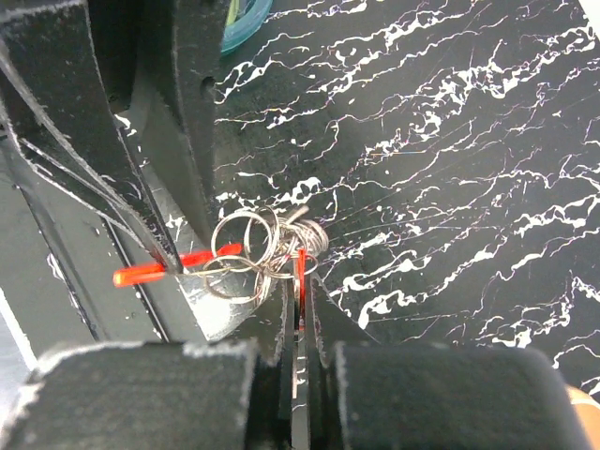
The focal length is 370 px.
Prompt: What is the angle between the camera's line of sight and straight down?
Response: Approx. 11°

